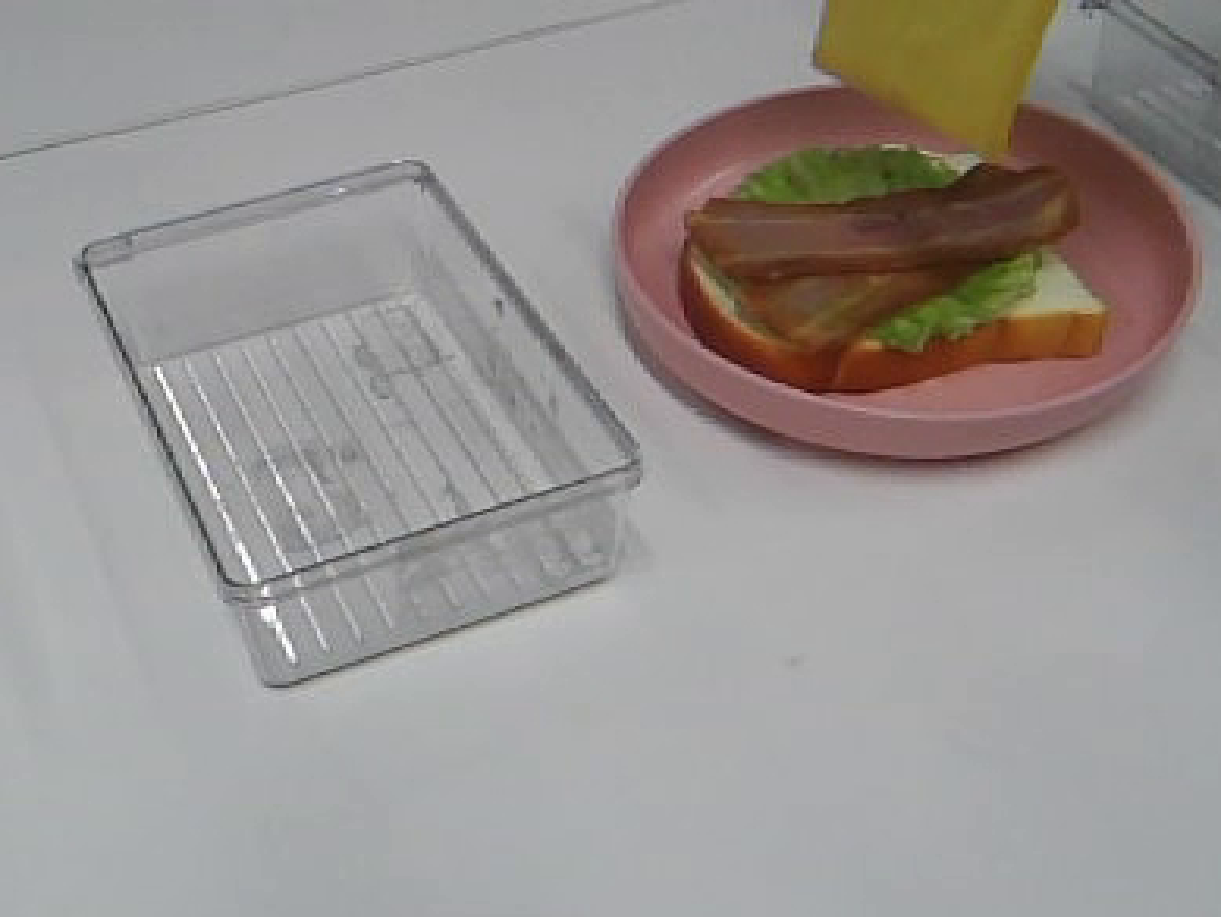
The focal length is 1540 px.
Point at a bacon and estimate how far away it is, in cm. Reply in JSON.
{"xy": [1002, 211], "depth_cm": 55.5}
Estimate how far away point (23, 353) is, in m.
0.587
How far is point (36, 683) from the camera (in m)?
0.479
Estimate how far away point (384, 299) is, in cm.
60.1
